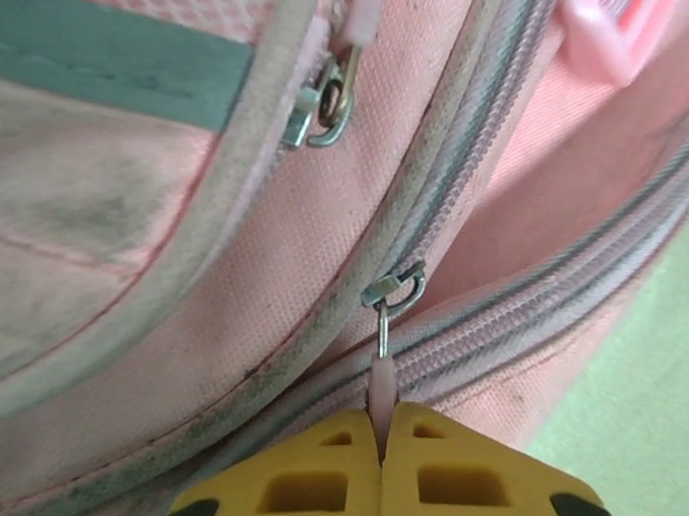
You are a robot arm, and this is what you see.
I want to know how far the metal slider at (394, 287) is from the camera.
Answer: approx. 92 mm
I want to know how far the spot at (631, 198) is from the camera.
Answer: approx. 123 mm
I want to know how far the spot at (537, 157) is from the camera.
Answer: approx. 123 mm
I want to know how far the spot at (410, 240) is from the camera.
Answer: approx. 95 mm
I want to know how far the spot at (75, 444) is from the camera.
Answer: approx. 90 mm
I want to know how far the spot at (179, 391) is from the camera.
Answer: approx. 91 mm
